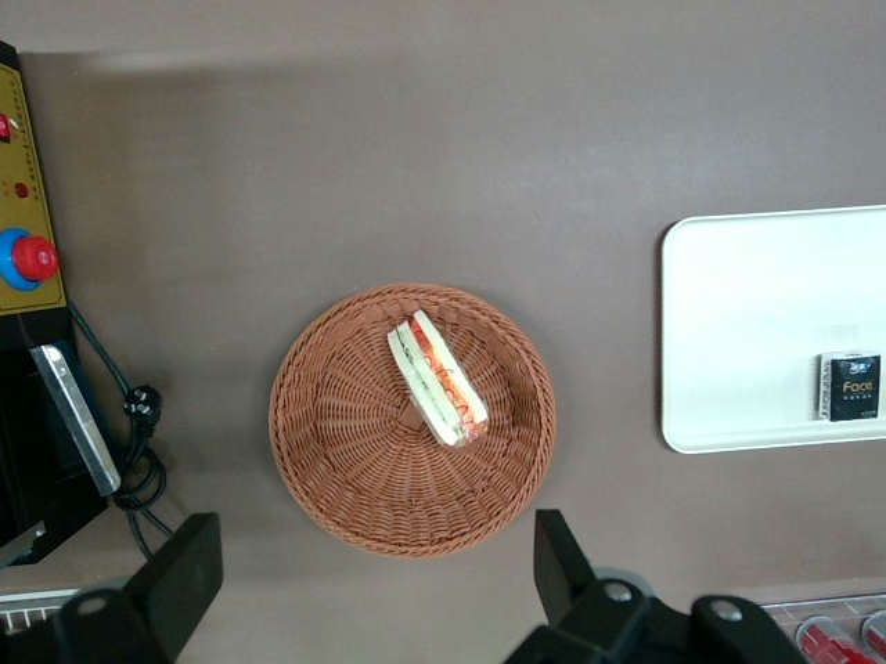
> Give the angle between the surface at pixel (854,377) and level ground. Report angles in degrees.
5
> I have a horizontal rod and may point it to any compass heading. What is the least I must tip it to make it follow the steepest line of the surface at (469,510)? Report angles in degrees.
51
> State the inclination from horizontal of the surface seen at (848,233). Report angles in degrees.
0
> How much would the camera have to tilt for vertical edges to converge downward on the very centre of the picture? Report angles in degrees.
9
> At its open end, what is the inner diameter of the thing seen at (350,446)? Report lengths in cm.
27.3
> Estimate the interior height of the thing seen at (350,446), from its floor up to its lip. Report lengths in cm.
4.4
